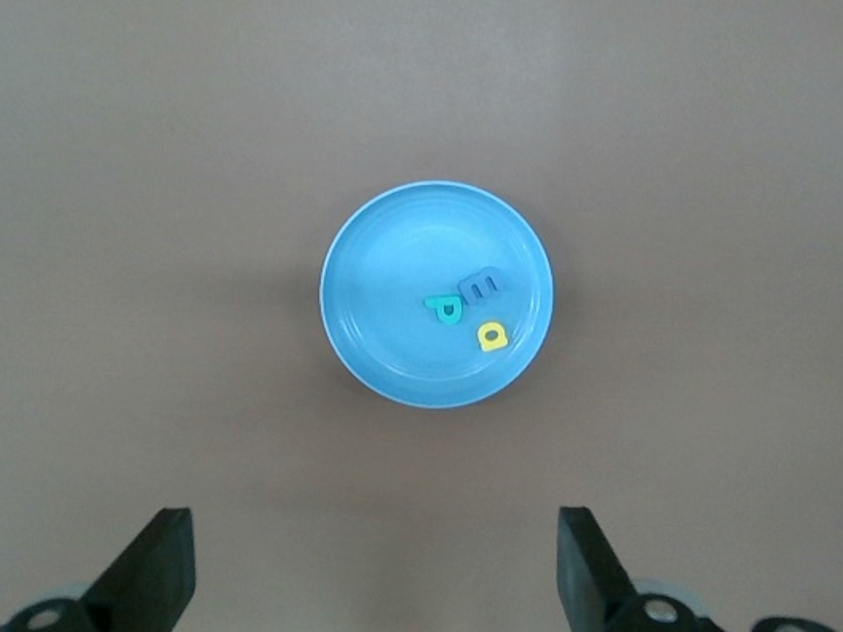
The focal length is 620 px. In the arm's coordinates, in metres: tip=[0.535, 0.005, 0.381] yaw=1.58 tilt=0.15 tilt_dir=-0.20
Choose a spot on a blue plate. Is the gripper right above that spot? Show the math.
Blue plate: at (438, 281)
Where the gripper would land: (419, 254)
Gap right in the picture: about 0.016 m
Gap up in the picture: about -0.024 m
Picture right, in the arm's axes = (cos(yaw), sin(yaw)) = (cos(1.58), sin(1.58)) = (-0.009, 1.000)
Picture up, in the arm's axes = (-sin(yaw), cos(yaw)) = (-1.000, -0.009)
Move = gap right * picture right + gap up * picture up = 0.016 * (-0.009, 1.000) + (-0.024) * (-1.000, -0.009) = (0.024, 0.016) m
Goal = tip + move = (0.535, 0.005) + (0.024, 0.016) = (0.559, 0.021) m
Distance to move = sqrt(0.024^2 + 0.016^2) = 0.029 m
Lined up (within 0.02 m)? 0.029 >= 0.02, so no
